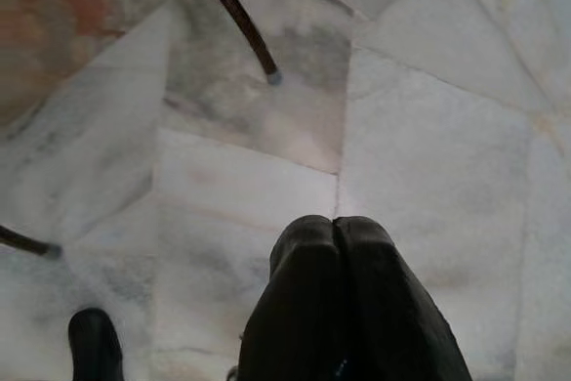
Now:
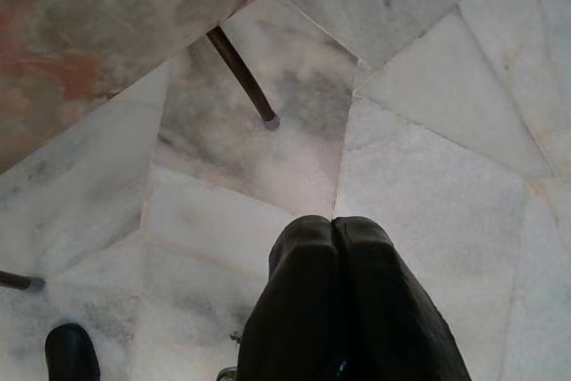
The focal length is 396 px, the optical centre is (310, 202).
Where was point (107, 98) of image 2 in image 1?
[116, 37]
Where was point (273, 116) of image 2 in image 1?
[276, 70]
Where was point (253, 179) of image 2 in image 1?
[260, 134]
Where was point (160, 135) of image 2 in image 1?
[166, 98]
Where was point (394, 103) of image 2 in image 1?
[393, 51]
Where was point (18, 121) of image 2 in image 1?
[32, 53]
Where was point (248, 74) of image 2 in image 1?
[249, 22]
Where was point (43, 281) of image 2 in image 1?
[60, 249]
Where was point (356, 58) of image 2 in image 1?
[352, 10]
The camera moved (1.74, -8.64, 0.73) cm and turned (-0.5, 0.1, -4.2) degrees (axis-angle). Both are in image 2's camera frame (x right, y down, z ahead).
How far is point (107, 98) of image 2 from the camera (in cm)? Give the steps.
In image 1: (116, 37)
Lens distortion: small
Without the rotation = (116, 37) rotated by (0.5, -0.1, 4.2) degrees = (127, 19)
Shift in y = 19 - 98 = -79 px
Pixels from centre = 19 - 202 = -183 px
Depth = (focal length × move down - pixels from centre × move ahead) / shift = (396 × (-8.64) - (-183) × 0.73) / (-79) = (-3421.44 - (-133.59)) / (-79) = -3287.85 / (-79) = 41.6 cm
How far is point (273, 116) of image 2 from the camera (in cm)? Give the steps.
In image 1: (276, 70)
Lens distortion: small
Without the rotation = (276, 70) rotated by (0.5, -0.1, 4.2) degrees = (285, 64)
Shift in y = 64 - 116 = -52 px
Pixels from centre = 64 - 202 = -138 px
Depth = (focal length × move down - pixels from centre × move ahead) / shift = (396 × (-8.64) - (-138) × 0.73) / (-52) = (-3421.44 - (-100.74)) / (-52) = -3320.7 / (-52) = 63.9 cm
